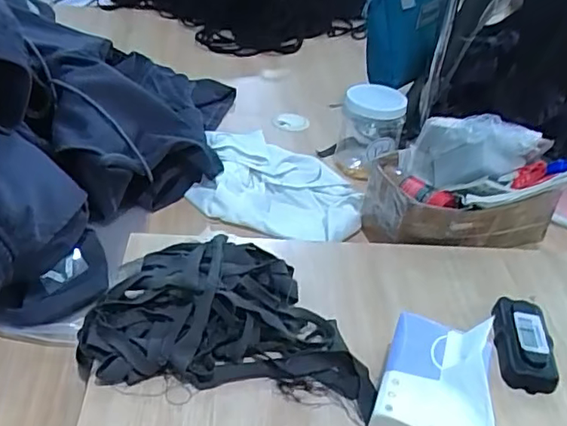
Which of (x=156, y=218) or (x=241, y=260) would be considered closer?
(x=241, y=260)

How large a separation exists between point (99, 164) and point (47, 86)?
0.500ft

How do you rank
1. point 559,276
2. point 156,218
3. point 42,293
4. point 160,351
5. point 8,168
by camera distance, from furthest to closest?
point 156,218 → point 559,276 → point 42,293 → point 8,168 → point 160,351

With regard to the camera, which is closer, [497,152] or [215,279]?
[215,279]

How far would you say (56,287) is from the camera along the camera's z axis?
24.40 inches

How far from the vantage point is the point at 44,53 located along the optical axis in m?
0.774

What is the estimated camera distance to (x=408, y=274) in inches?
25.86

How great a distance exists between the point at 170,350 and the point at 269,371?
0.092 m

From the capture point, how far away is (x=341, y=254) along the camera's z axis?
661 millimetres

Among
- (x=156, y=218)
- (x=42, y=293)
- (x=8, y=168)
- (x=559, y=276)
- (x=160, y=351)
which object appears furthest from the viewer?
(x=156, y=218)

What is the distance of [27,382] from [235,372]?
7.87 inches

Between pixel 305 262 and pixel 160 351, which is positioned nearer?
pixel 160 351

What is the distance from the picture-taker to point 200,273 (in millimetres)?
532

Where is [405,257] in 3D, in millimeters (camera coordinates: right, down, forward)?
(145, 53, 674)

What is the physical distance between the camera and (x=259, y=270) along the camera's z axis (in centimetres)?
55.0

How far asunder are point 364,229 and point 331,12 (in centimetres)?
96.1

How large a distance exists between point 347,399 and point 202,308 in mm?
153

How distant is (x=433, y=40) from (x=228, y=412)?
679 mm

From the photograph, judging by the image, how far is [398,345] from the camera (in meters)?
0.492

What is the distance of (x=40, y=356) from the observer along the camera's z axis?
1.845ft

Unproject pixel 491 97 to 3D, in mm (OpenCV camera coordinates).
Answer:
(360, -200, 978)

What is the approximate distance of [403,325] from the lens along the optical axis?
512mm

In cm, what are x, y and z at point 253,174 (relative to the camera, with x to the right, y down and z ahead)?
(-4.3, -5.4, 81.1)
